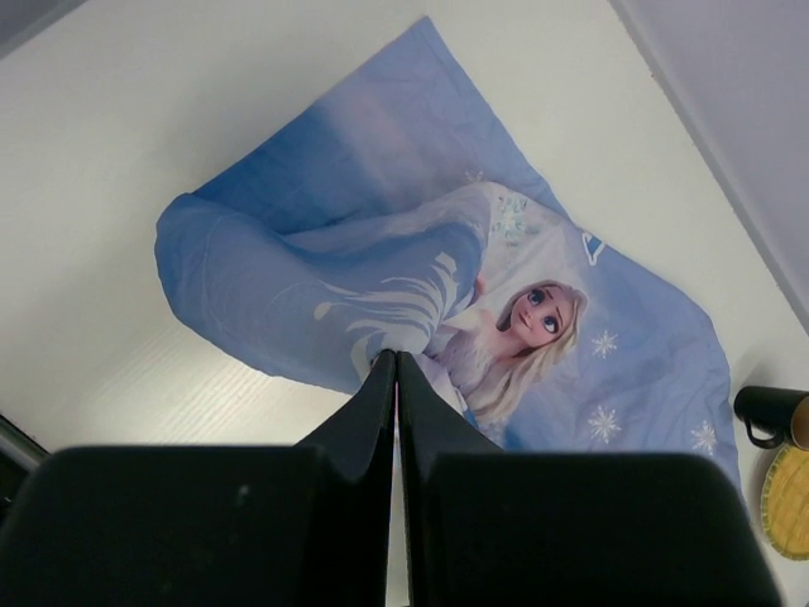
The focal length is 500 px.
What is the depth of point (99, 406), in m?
0.407
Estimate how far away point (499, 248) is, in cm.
50.7
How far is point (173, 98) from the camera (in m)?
0.411
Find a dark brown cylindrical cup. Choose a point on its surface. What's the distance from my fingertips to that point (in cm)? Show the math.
Where the fingertips would meet: at (394, 367), depth ~ 14.9 cm
Dark brown cylindrical cup: at (776, 411), depth ~ 57.7 cm
Ahead = object depth - fingertip depth = 57.7 - 14.9 = 42.8 cm
Right of the fingertips ~ 44.0 cm
Down from the fingertips ~ 10.6 cm
Distance = sqrt(ahead**2 + right**2 + down**2) = sqrt(42.8**2 + 44.0**2 + 10.6**2) = 62.3 cm
